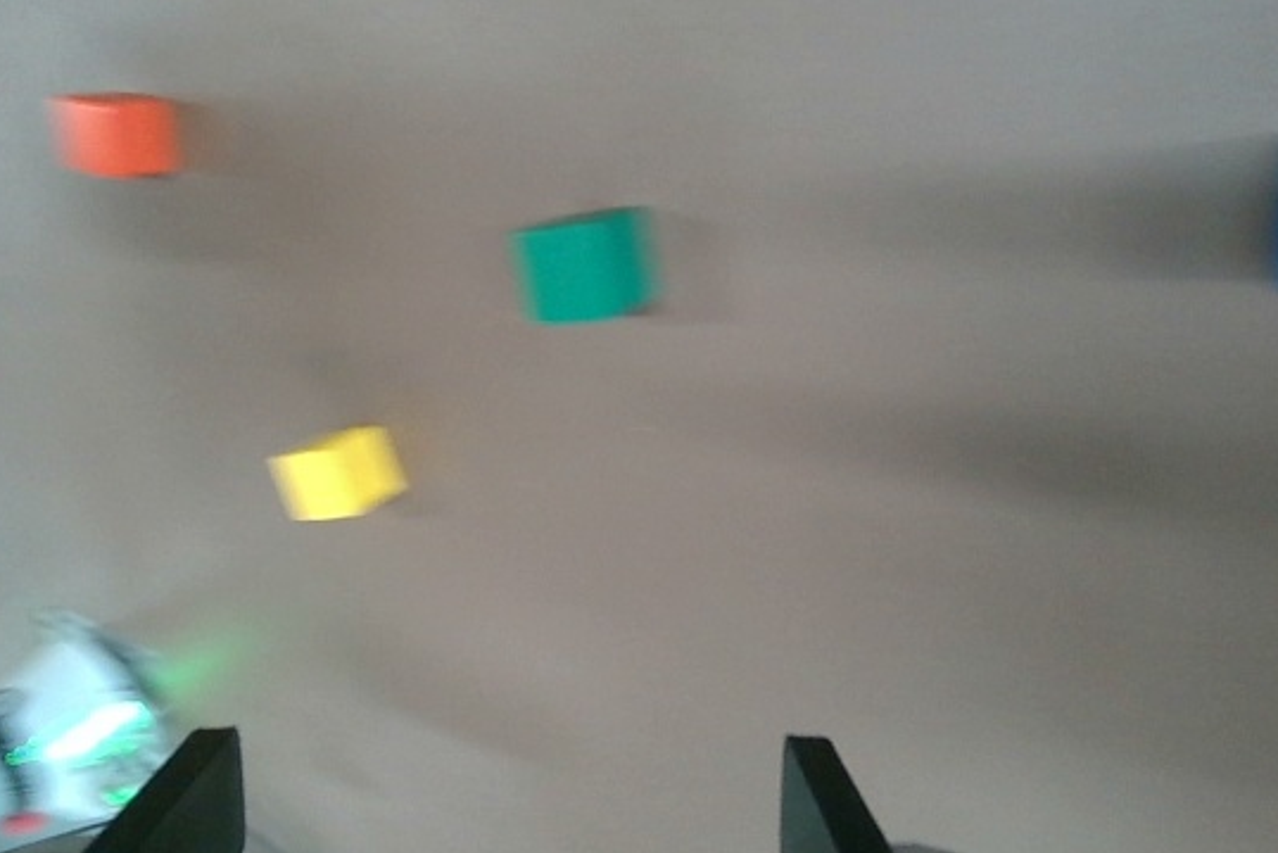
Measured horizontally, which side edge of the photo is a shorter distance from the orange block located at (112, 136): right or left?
Left.
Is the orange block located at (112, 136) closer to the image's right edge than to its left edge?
No.
